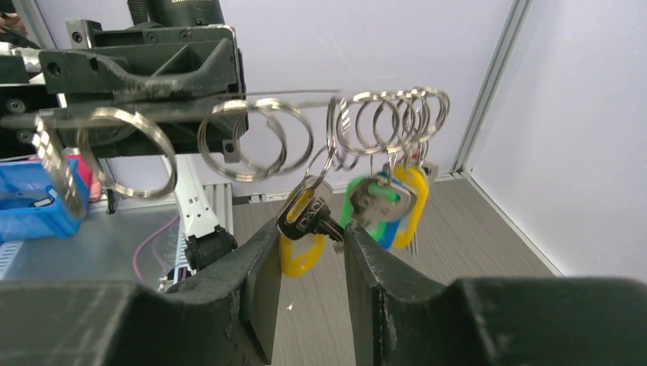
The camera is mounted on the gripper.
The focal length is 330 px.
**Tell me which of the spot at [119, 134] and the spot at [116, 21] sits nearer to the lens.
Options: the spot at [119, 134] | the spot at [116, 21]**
the spot at [119, 134]

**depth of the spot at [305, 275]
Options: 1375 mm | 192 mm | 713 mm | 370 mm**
713 mm

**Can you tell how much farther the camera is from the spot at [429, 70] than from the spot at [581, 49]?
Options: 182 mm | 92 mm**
182 mm

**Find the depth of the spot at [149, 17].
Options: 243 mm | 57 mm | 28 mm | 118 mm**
243 mm

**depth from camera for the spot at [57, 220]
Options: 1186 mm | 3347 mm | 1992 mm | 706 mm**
706 mm

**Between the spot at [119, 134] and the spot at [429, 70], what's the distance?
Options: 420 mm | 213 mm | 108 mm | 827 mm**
827 mm

